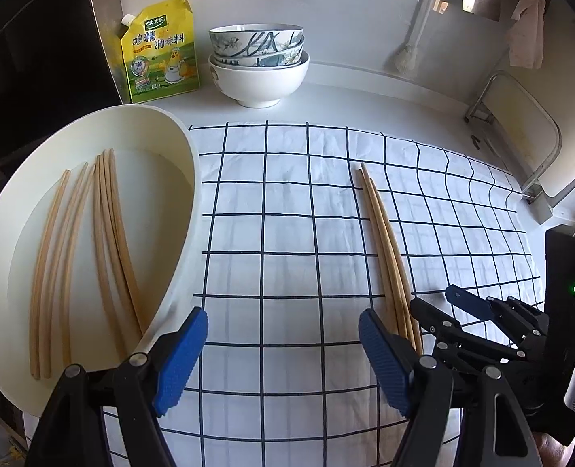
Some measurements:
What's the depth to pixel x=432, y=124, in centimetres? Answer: 35.9 centimetres.
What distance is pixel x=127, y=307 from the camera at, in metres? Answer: 0.151 metres.
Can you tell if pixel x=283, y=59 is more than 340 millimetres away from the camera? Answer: No.
